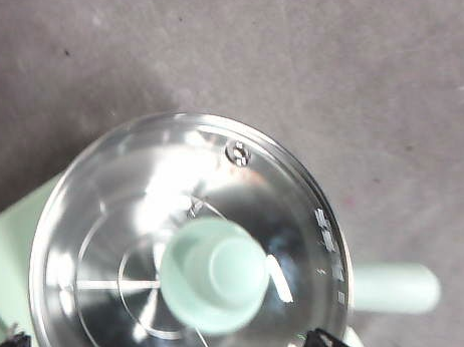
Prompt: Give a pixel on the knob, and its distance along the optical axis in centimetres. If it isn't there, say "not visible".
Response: (214, 274), 17.2 cm

